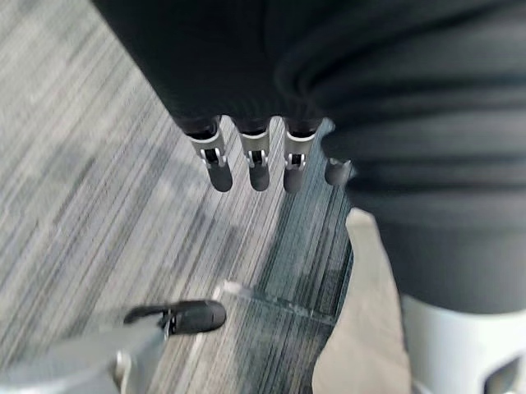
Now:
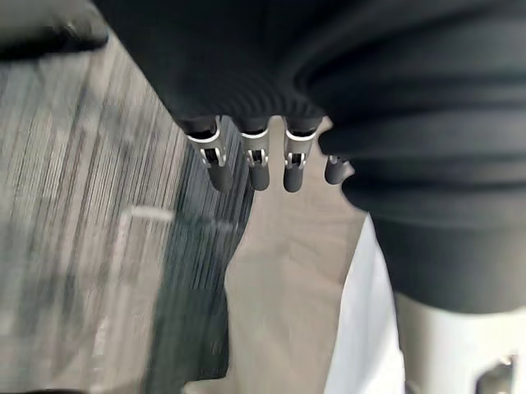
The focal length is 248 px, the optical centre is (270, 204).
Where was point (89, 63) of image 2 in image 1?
hidden
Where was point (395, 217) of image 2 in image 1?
on the gripper
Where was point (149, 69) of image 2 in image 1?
on the gripper
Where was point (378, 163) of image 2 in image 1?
on the gripper
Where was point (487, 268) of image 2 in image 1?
on the gripper
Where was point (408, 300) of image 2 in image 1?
on the gripper
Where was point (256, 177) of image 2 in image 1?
on the gripper
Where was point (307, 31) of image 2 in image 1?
on the gripper
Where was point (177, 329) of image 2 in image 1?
out of view
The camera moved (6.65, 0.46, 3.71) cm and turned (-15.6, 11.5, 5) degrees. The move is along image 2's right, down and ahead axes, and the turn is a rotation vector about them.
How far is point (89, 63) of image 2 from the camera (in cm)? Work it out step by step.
In image 1: hidden, so can't triangulate
Depth by eye ≈ 44.4 cm
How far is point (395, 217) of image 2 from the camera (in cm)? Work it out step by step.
In image 1: it moves with the camera, so can't triangulate
Depth by eye ≈ 6.1 cm
